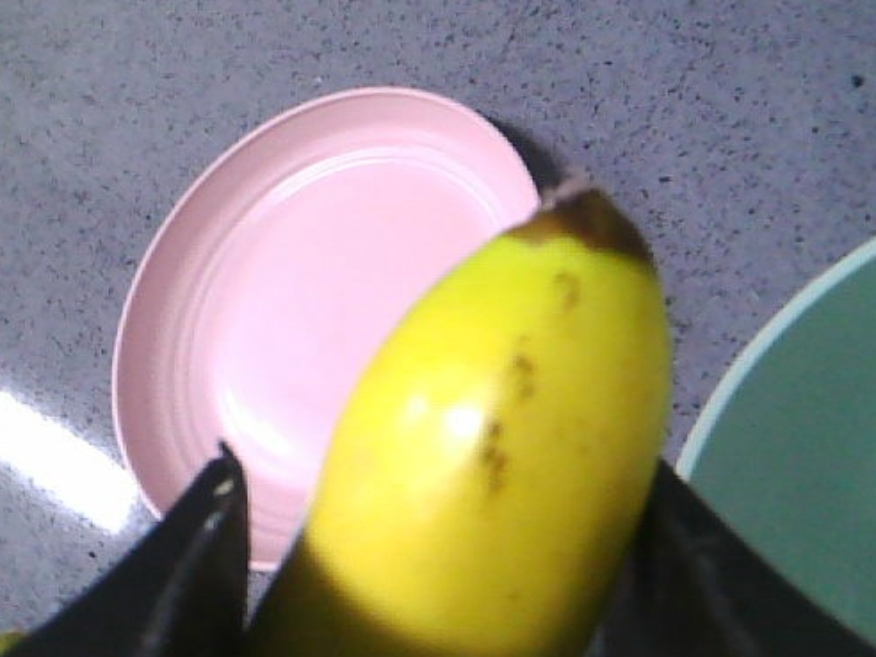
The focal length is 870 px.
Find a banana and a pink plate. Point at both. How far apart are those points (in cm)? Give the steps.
Banana: at (435, 593), depth ≈ 8.5 cm
Pink plate: at (292, 255), depth ≈ 38.7 cm
Gap in the image plane ≈ 6.8 cm
Depth gap = 38.7 − 8.5 = 30.2 cm
Straight-line distance = √(gap in the image plane² + depth gap²) = √(6.8² + 30.2²) = 31.0 cm
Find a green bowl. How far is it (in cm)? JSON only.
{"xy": [827, 449], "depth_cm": 20.2}
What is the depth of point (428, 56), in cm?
40.6
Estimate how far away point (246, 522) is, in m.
0.095
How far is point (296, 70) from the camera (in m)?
0.445
